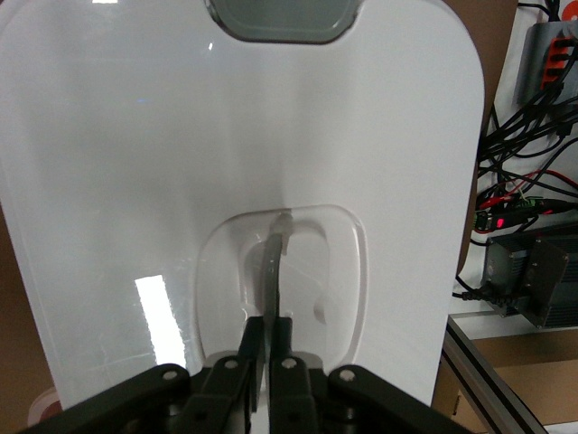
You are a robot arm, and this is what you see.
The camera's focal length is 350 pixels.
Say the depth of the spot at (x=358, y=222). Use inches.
Approx. 8.3 inches
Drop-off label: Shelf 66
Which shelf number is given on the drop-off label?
Shelf 66
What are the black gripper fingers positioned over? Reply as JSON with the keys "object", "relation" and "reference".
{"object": "black gripper fingers", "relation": "over", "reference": "recessed area of the glossy white plastic surface"}
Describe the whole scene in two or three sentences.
A black gripper reaches over a large, glossy white plastic surface with rounded corners, a recessed area and a grey piece at its top edge. To the right are tangled black cables, a few red wires and some dark electronic equipment. Brown surfaces show around the edges of the white object.
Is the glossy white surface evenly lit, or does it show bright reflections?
It shows bright reflections
